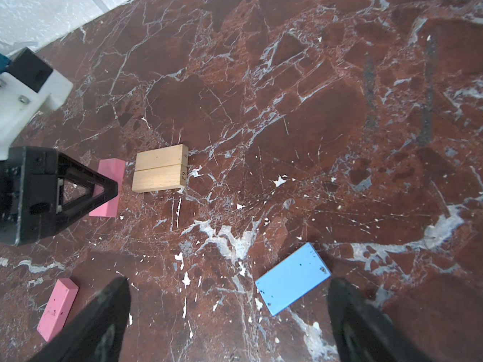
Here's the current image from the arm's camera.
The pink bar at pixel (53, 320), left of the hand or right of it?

I'd say left.

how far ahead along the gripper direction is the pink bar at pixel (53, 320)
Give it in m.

Still 0.125 m.

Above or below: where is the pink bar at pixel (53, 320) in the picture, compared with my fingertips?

The pink bar at pixel (53, 320) appears below the fingertips in the picture.

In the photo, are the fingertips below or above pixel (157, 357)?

The fingertips appear above pixel (157, 357) in the photo.

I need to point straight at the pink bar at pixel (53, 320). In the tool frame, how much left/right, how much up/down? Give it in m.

The in-plane displacement from the gripper axis to the pink bar at pixel (53, 320) amounts to 0.215 m left and 0.230 m down.

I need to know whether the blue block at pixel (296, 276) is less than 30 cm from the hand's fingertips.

yes

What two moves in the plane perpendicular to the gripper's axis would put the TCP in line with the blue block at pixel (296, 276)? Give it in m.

The gripper should go 0.062 m right and 0.097 m down.

